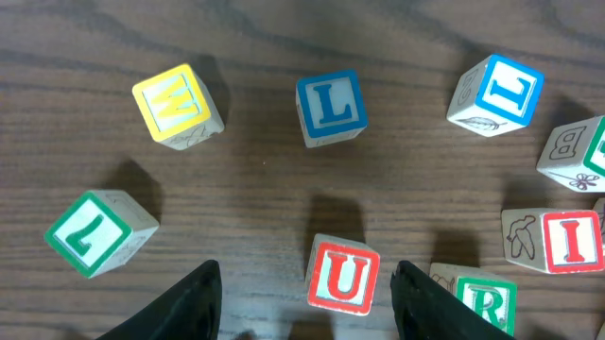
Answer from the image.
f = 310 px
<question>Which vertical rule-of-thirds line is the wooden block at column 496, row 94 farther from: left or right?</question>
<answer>Left</answer>
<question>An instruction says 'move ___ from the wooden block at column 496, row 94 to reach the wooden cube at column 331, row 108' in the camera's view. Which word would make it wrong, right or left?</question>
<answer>Right</answer>
